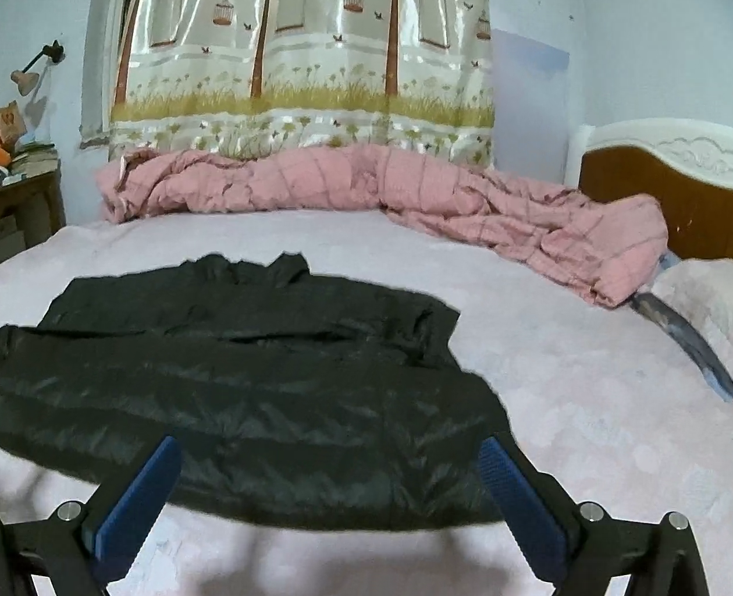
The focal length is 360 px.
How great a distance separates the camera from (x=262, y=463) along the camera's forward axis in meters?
0.196

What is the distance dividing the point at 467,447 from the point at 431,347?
15.4cm

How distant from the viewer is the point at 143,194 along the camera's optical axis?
36.43 inches

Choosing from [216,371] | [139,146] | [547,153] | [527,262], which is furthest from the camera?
[547,153]

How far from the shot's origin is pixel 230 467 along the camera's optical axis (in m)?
0.190

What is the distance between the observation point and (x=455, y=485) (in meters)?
0.194

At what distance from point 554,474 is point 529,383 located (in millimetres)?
133

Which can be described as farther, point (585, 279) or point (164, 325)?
point (585, 279)

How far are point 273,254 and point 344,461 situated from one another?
1.770ft

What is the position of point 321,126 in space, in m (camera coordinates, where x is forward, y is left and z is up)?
(1.156, 0.145, 0.610)

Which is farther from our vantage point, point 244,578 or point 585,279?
point 585,279

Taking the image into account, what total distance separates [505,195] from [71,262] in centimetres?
106.7

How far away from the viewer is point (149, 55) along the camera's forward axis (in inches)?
37.41

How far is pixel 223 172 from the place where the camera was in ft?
3.518

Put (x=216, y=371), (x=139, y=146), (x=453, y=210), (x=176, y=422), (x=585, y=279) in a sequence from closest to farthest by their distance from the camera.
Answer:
1. (x=176, y=422)
2. (x=216, y=371)
3. (x=585, y=279)
4. (x=453, y=210)
5. (x=139, y=146)

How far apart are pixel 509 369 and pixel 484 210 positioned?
590 mm

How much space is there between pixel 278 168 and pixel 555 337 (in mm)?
892

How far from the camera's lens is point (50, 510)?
145 mm

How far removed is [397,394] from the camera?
0.260 m

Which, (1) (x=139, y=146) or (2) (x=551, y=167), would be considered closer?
(1) (x=139, y=146)

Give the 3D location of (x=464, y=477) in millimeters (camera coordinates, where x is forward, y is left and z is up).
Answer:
(197, -64, -110)

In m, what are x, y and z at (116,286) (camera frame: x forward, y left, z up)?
(0.458, 0.384, 0.027)

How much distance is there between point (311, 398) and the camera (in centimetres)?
24.4
